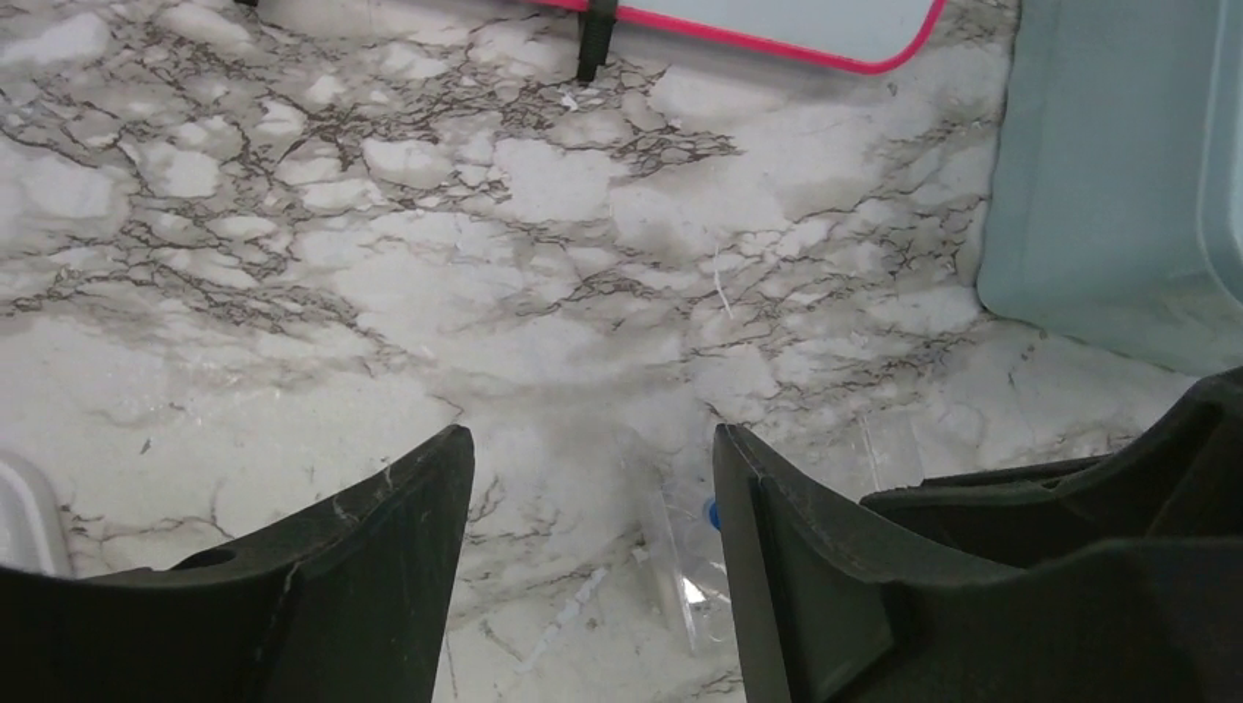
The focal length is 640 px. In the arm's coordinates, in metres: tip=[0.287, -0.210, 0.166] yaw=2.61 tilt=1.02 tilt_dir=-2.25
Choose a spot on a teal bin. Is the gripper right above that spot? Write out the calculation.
Teal bin: at (1111, 267)
Spot straight below the gripper: (533, 440)
Offset right in the image ≈ 0.228 m
Offset up in the image ≈ 0.069 m
Image right, in the arm's axes = (cos(yaw), sin(yaw)) = (cos(2.61), sin(2.61)) = (-0.862, 0.507)
Image up, in the arm's axes = (-sin(yaw), cos(yaw)) = (-0.507, -0.862)
Move = offset right · image right + offset up · image up = 0.228 · (-0.862, 0.507) + 0.069 · (-0.507, -0.862) = (-0.232, 0.056) m
New position = tip + move = (0.287, -0.210) + (-0.232, 0.056) = (0.055, -0.154) m
Length of the move = √((-0.232)² + 0.056²) = 0.239 m
Lined up (within 0.02 m)? 0.239 ≥ 0.02, so no
